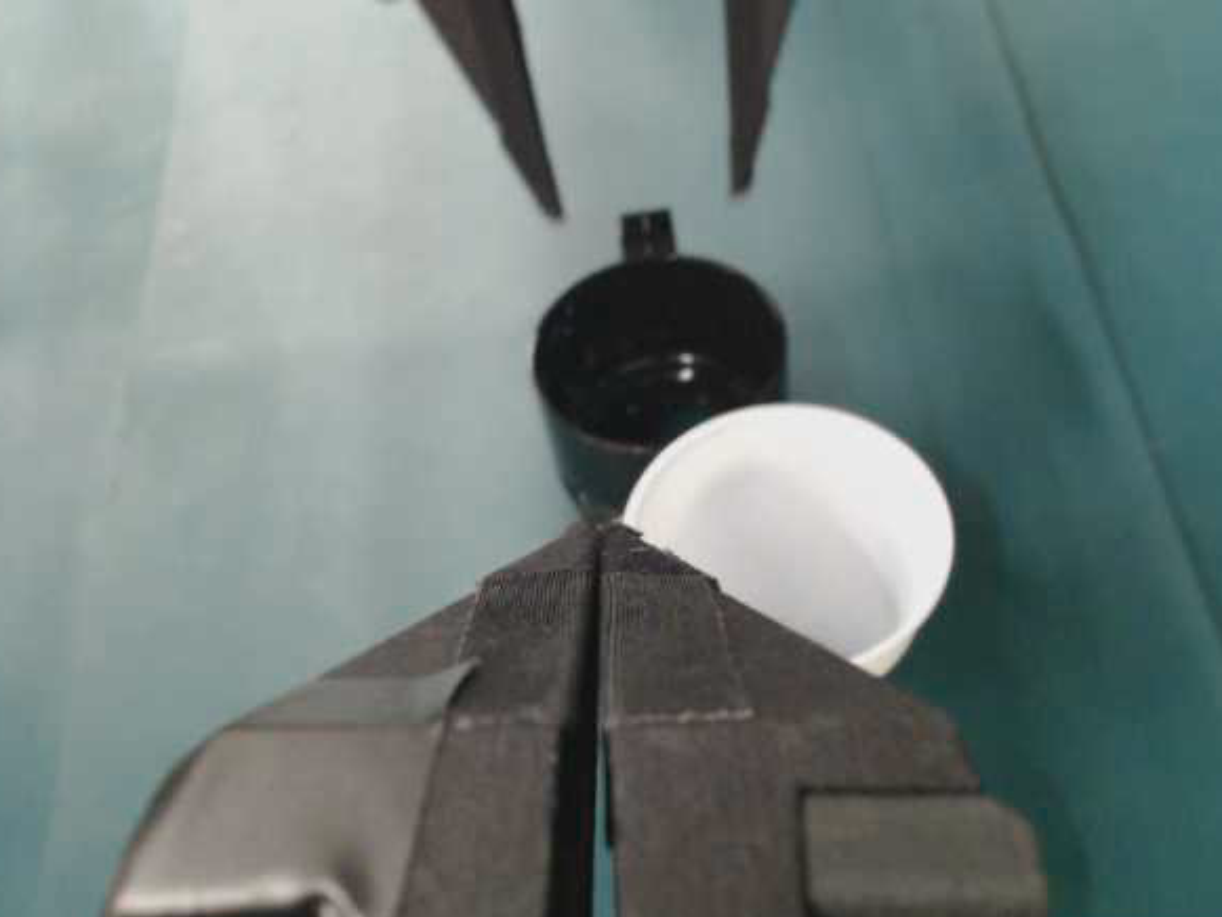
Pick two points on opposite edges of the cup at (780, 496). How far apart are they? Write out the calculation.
Real size: about 7.9 cm
Edge pixels: (677, 439), (944, 588)
Size in pixels = sqrt((944 - 677)^2 + (588 - 439)^2) = 306 px
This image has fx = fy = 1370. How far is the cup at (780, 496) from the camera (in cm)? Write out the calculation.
Depth = focal length * real size / size in pixels = 1370 * 7.9 / 306 = 35.4 cm
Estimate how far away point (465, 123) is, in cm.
54.4
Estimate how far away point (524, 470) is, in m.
0.442
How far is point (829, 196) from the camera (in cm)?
49.5
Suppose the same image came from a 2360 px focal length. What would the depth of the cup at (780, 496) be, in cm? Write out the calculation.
Depth = focal length * real size / size in pixels = 2360 * 7.9 / 306 = 60.9 cm
